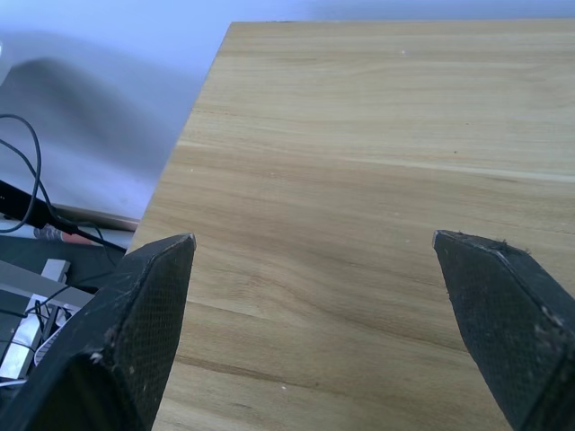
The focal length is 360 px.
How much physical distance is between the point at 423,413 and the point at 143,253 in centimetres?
10.2

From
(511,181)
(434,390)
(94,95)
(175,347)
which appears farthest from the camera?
(94,95)

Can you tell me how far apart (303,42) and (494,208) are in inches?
6.55

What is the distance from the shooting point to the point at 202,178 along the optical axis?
0.195 m

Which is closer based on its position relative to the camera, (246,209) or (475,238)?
(475,238)

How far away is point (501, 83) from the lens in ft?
0.640

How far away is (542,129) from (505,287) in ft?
0.478

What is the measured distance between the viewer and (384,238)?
0.157m

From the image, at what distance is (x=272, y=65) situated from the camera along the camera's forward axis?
0.237 m

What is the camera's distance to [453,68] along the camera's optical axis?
207 millimetres

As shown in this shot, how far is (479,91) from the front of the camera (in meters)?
0.195

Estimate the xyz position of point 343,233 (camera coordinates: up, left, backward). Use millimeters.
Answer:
(-9, -26, -162)

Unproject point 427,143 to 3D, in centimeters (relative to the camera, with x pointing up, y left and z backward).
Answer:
(3.7, -7.3, -18.3)

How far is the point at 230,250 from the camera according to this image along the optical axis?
0.546 feet

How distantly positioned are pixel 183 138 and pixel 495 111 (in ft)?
0.578

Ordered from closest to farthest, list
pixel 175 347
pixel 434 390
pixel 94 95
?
pixel 175 347 < pixel 434 390 < pixel 94 95

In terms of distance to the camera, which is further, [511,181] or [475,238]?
[511,181]

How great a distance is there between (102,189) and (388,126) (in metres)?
0.806

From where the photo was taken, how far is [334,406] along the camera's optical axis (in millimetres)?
123

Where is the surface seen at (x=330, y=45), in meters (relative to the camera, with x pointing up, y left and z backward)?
(0.114, -0.029, -0.238)

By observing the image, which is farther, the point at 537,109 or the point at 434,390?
the point at 537,109

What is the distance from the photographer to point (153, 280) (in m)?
0.072
